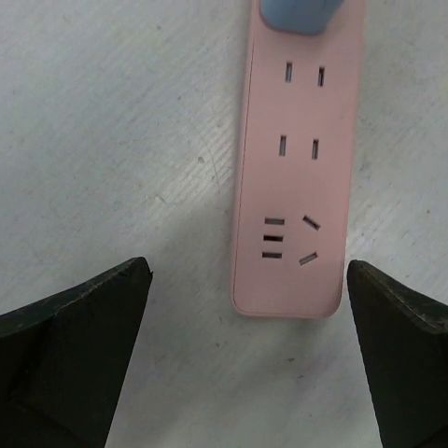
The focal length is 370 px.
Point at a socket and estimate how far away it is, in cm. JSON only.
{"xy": [302, 78], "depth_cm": 14.0}
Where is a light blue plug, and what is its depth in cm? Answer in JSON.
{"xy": [297, 16], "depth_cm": 12.8}
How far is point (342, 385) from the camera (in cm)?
17.2
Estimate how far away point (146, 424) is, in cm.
16.0
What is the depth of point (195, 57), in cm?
15.9
